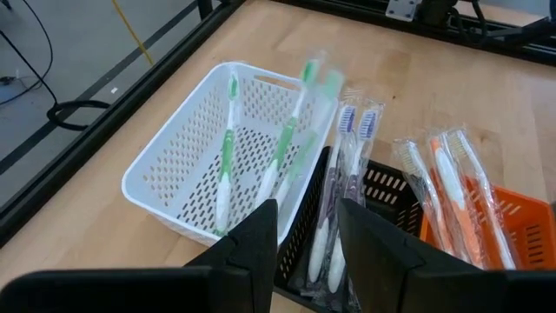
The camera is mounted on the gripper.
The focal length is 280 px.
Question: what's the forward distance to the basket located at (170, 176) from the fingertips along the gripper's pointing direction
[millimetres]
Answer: Estimated 173 millimetres.

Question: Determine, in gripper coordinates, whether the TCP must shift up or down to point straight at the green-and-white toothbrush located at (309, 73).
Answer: Go up.

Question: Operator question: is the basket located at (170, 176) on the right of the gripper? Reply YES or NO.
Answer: NO

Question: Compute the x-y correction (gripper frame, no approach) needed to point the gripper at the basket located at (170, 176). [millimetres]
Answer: Shift 125 millimetres to the left and 62 millimetres down.

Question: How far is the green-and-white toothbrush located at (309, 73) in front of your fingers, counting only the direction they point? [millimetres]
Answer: That'd be 215 millimetres.

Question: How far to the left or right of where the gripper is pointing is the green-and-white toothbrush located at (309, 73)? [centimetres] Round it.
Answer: Close to 2 centimetres to the right.

